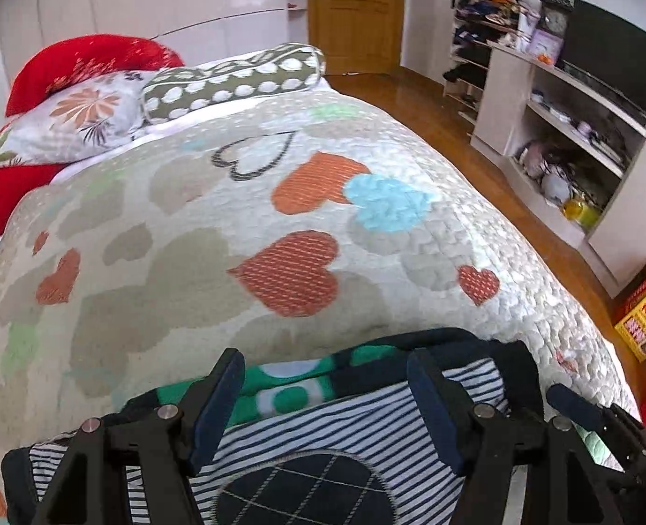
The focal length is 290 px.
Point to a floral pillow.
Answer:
(81, 117)

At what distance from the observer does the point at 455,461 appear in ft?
0.189

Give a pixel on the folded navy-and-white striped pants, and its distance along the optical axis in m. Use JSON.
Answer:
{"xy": [329, 431], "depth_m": 0.151}

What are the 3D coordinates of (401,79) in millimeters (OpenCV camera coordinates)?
(774, -1856, 2411)

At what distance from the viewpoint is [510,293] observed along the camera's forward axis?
8.86 inches

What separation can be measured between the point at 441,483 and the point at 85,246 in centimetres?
43.5

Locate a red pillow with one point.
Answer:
(90, 63)

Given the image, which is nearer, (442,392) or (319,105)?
(442,392)

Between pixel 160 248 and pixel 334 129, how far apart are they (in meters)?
0.293

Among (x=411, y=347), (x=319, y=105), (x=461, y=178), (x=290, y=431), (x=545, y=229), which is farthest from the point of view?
(x=545, y=229)

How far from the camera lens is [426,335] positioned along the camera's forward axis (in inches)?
6.92

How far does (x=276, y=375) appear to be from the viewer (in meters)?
0.171

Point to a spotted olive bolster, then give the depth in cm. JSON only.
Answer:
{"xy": [236, 79], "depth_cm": 49.9}

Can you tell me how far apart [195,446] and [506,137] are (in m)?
1.638

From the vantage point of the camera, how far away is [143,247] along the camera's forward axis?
27.0 cm

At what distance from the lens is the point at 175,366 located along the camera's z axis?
190mm

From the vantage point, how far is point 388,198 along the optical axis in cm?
29.6

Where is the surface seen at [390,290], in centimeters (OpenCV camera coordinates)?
(5.5, 2.3, 22.8)

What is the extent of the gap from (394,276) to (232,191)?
209 millimetres

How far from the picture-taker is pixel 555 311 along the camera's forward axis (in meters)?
0.214

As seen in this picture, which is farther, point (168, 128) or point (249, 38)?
point (249, 38)
